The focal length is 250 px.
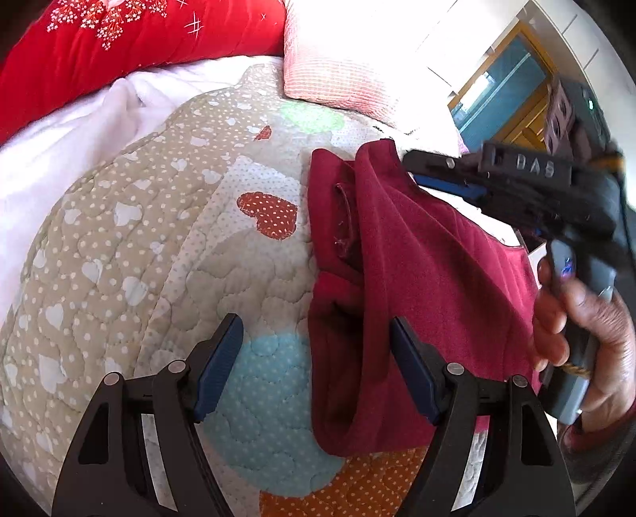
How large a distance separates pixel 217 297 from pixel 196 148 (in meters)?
0.123

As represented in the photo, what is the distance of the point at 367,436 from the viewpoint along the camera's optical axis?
8.4cm

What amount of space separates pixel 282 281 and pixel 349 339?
51 millimetres

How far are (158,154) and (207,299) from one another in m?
0.117

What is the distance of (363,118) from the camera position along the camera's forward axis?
33.4 centimetres

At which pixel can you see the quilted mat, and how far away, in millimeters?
(139, 247), 103 millimeters

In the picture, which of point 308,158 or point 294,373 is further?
point 308,158

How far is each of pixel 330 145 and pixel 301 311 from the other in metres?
0.195

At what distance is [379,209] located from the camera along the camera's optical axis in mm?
145

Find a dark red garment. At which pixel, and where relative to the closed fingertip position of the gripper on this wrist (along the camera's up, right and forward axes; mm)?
[429,278], offset (22, 74, 12)

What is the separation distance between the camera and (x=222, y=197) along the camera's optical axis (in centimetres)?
14.8

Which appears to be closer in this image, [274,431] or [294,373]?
[274,431]

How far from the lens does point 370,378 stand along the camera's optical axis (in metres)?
0.094

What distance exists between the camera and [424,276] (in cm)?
14.0

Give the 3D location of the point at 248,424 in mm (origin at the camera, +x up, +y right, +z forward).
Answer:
(-75, -30, 87)

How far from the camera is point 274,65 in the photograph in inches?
12.37

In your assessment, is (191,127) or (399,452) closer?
(399,452)

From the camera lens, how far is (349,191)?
16.2 cm

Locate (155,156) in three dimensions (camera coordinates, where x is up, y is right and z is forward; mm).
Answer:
(74, -116, 135)

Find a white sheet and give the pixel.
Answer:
[80, 131]

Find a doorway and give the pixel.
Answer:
(505, 88)
